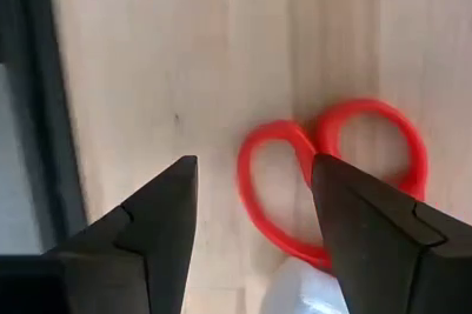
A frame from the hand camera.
The left/right gap between the gripper fingers and the scissors seen at (x=281, y=129) measures 0.6 centimeters to the right.
Ignoring sideways offset, the scissors seen at (x=281, y=129) are ahead of the fingertips along the gripper's pointing direction by 0.9 centimeters.
For the arm to point straight at the scissors seen at (x=281, y=129), its up/down shift in the gripper's own frame is 1.0 centimeters up.
